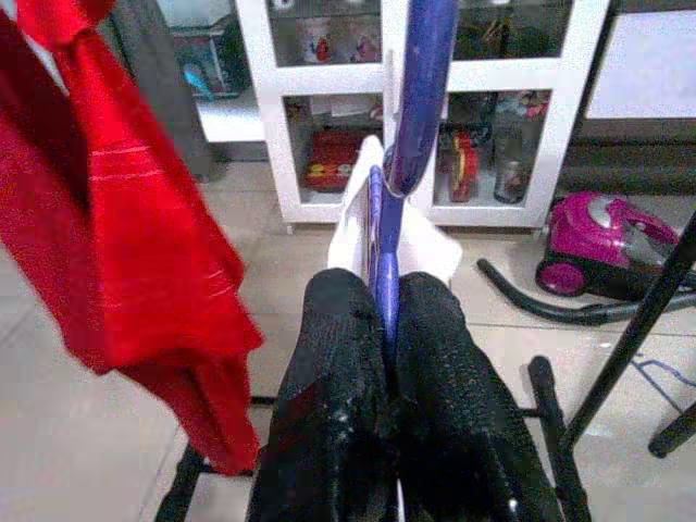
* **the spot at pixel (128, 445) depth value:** 0.834m
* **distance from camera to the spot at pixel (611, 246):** 0.899m
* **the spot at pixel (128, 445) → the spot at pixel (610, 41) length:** 1.193m
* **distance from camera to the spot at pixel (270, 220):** 1.278m
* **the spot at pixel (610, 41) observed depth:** 0.822m
